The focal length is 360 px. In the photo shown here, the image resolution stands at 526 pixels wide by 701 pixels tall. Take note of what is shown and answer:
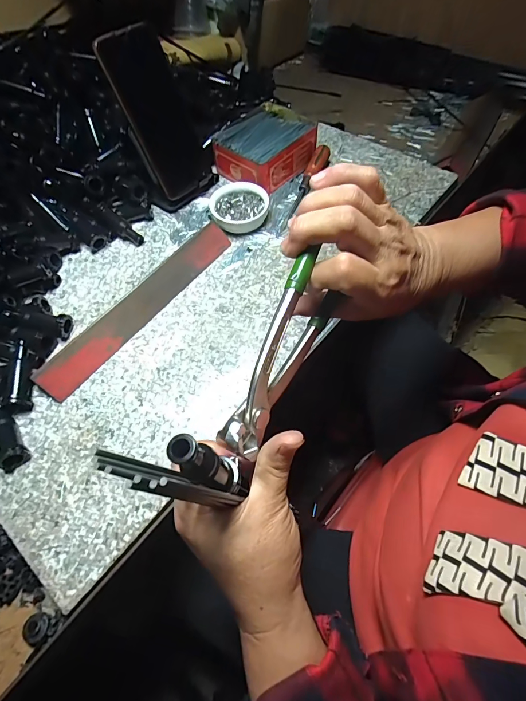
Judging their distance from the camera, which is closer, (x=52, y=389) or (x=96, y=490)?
(x=96, y=490)

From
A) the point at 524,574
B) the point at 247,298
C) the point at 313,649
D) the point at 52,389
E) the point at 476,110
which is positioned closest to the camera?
the point at 524,574

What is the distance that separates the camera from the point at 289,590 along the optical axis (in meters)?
0.210

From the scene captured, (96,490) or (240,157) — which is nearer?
(96,490)

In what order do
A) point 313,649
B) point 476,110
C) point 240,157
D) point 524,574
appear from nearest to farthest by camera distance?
point 524,574, point 313,649, point 240,157, point 476,110

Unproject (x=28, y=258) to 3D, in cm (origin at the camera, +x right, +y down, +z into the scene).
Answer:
(-27.8, -10.9, 43.2)

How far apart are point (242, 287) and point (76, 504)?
0.267m

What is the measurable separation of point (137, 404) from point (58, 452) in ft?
0.263

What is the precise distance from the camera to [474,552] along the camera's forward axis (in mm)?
217

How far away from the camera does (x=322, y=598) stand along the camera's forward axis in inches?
16.40

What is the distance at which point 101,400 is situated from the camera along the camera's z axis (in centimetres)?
35.7

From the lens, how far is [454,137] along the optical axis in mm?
554

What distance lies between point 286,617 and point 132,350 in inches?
10.90

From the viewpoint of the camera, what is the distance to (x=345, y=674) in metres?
0.210

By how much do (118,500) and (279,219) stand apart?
0.370 meters

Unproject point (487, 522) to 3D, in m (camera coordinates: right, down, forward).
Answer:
(0.140, 0.107, 0.226)

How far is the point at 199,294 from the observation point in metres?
0.418

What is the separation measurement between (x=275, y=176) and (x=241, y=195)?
0.193 feet

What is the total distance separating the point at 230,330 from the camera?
0.388 metres

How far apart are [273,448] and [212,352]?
18.8 cm

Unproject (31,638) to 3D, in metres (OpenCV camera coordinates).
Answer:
(-0.176, 0.220, 0.278)

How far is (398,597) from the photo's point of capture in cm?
28.5

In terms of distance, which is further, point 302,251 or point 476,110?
point 476,110
